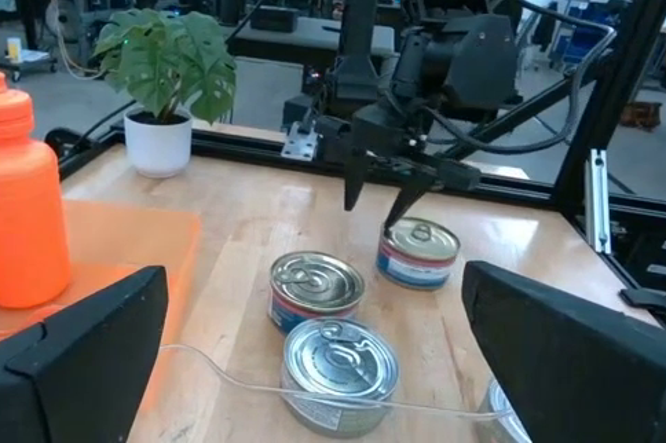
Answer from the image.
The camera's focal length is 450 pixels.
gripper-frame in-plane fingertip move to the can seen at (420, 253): Right 14.1 cm, then down 15.3 cm.
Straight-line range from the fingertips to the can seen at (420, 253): 37.9 cm.
